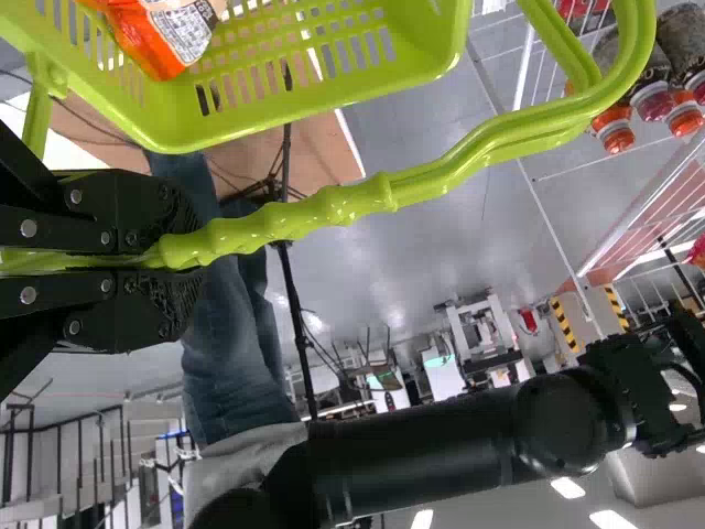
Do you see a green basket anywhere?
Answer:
yes
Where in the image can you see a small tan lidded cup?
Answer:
small tan lidded cup not found
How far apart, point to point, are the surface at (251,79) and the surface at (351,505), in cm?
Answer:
35.8 cm
